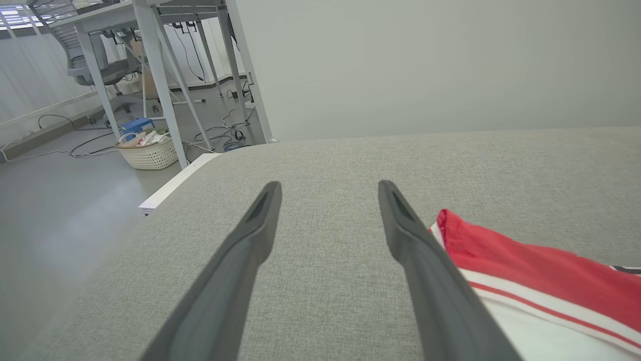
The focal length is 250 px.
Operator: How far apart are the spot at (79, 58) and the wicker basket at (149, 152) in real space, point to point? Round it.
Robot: 68 in
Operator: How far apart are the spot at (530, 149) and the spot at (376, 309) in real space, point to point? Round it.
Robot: 13 in
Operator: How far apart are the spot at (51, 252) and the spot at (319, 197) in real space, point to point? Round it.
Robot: 54 in
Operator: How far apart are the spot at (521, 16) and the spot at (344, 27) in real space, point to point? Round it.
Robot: 15 in
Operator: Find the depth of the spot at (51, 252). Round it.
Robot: 39 in
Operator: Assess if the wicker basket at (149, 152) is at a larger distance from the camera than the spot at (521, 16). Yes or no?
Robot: yes
